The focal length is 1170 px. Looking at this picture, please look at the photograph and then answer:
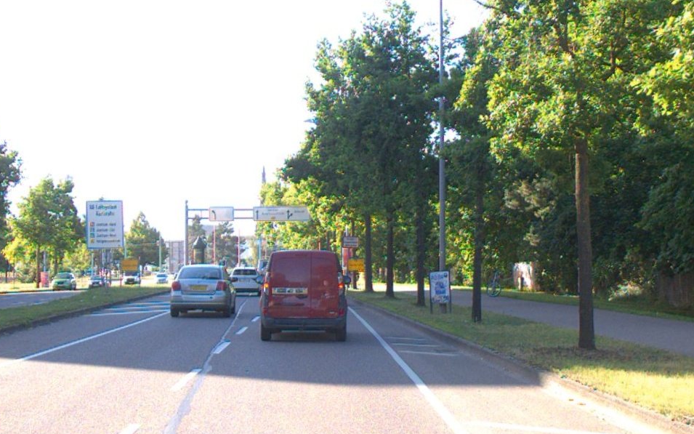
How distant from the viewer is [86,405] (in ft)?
41.5

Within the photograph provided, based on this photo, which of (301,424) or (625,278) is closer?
(301,424)

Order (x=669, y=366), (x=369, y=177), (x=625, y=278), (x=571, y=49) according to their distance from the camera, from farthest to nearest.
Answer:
(x=625, y=278), (x=369, y=177), (x=571, y=49), (x=669, y=366)

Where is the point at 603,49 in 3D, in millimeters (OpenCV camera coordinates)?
(3564, -2217, 16396)

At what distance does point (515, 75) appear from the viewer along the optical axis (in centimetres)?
1889

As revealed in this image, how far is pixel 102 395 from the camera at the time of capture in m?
13.6

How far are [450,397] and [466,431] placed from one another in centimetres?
275

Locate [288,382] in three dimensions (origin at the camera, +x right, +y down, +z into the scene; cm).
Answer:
(-76, 208, 1538)

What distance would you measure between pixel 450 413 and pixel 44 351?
10.2 m

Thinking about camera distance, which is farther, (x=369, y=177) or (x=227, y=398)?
(x=369, y=177)

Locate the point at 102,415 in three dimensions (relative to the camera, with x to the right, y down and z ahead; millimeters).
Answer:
(-2501, 1931, 11930)

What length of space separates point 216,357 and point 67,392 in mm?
5550

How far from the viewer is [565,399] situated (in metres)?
13.7

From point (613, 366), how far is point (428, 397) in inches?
129

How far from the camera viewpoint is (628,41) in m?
17.3

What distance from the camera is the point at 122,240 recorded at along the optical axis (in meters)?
51.0

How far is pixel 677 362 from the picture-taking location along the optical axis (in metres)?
17.3

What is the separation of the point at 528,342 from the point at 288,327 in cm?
471

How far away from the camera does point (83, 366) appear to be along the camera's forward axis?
17.6 meters

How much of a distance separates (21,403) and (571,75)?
338 inches

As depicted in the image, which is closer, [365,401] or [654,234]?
[365,401]

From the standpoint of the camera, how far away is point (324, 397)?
44.9ft

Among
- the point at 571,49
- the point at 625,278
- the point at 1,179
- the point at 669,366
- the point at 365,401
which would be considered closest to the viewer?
the point at 365,401
